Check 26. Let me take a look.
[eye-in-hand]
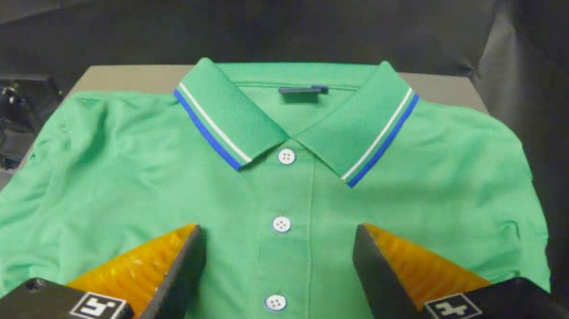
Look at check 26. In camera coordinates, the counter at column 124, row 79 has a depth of 22.7 centimetres.
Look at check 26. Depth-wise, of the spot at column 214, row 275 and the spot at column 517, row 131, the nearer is the spot at column 214, row 275.
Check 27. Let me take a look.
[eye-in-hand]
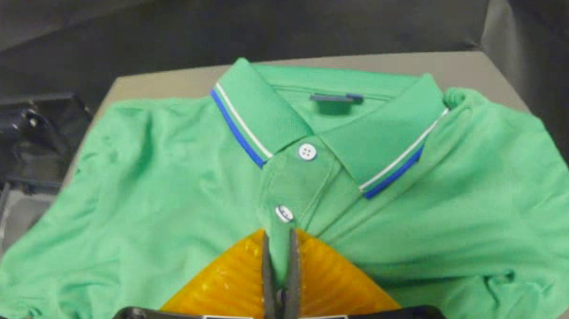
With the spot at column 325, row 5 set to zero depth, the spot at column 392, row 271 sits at -38.8 centimetres.
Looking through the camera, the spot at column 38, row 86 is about 59.0 centimetres away.
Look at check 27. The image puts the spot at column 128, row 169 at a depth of 18.4 centimetres.
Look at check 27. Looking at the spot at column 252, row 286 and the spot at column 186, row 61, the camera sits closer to the spot at column 252, row 286.
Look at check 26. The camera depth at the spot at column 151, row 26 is 52.3 centimetres.
